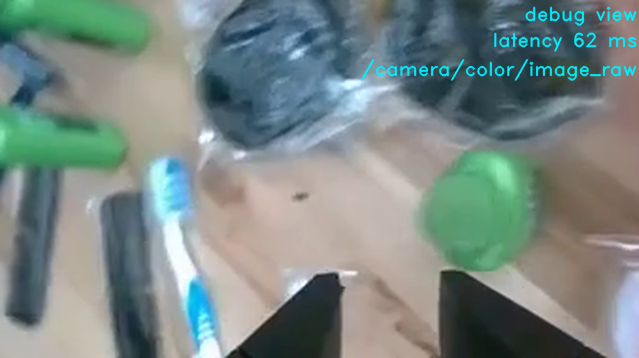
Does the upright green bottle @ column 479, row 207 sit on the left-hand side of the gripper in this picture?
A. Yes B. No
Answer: B
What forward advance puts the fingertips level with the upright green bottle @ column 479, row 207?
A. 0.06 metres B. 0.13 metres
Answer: A
